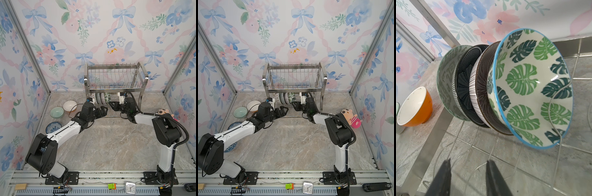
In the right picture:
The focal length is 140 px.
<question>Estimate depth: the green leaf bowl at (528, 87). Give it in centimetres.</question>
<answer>21.6 centimetres</answer>
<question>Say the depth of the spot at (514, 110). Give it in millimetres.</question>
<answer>195 millimetres</answer>
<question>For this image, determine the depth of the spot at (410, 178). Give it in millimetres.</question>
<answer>216 millimetres</answer>
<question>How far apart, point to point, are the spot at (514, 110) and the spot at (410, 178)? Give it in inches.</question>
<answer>7.7 inches</answer>
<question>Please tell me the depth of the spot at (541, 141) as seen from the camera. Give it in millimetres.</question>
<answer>163 millimetres</answer>
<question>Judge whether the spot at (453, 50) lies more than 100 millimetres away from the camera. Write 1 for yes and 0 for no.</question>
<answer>1</answer>
